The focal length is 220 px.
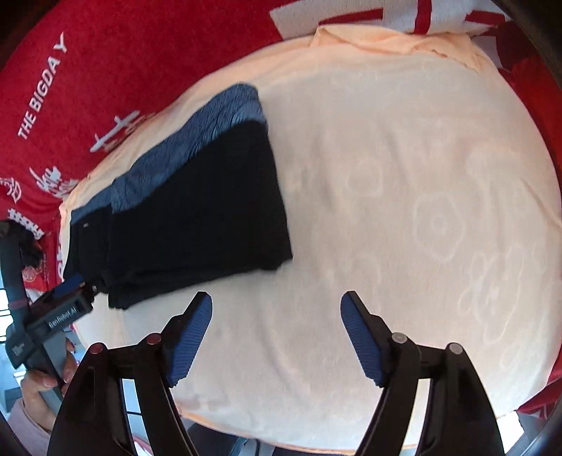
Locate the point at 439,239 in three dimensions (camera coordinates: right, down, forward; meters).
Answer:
(0.116, -0.001, 0.124)

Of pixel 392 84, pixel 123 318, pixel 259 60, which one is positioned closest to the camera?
pixel 392 84

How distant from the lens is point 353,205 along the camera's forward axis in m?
0.15

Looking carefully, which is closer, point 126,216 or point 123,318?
point 126,216

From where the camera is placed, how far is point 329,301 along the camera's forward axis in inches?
6.00

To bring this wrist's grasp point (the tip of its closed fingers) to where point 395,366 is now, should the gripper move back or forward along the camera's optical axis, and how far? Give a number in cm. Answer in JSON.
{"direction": "back", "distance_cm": 7.2}

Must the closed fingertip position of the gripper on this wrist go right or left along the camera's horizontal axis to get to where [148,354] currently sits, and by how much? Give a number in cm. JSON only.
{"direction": "left", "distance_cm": 4.8}

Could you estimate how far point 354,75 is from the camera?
151 mm

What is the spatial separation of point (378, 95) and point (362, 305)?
17.3cm

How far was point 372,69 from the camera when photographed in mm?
144

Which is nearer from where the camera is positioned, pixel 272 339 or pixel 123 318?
pixel 272 339

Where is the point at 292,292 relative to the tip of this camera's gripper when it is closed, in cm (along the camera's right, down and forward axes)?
(1.1, 0.4, 3.4)

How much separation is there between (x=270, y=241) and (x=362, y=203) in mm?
72

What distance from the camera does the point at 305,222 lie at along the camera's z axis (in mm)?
164

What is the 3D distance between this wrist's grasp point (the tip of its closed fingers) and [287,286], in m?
0.04

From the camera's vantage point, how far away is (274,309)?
0.551ft

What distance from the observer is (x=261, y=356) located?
171 mm

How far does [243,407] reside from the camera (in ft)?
0.60

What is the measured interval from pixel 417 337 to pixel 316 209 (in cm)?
12.7

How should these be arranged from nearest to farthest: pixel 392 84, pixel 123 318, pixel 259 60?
pixel 392 84 < pixel 259 60 < pixel 123 318

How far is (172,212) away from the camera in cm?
16.8

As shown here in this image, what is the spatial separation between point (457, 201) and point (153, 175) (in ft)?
0.90

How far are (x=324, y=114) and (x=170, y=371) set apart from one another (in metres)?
0.20

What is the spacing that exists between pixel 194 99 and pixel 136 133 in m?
0.14

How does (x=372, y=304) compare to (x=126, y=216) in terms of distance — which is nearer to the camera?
(x=372, y=304)

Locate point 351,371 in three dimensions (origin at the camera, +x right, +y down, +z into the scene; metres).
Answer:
(0.060, 0.105, 0.142)

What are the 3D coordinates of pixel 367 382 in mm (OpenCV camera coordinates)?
(73, 116, 137)
